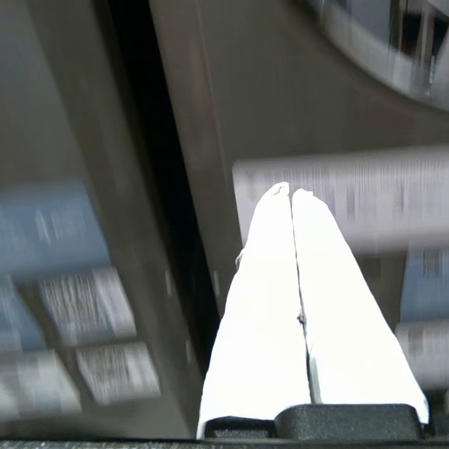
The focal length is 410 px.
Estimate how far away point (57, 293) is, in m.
0.471
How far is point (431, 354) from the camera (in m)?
0.533
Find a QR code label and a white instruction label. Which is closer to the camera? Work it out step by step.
QR code label: at (118, 370), depth ≈ 55.2 cm
White instruction label: at (420, 195), depth ≈ 40.0 cm
Depths: 40.0 < 55.2
Answer: white instruction label
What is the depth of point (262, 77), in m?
0.344
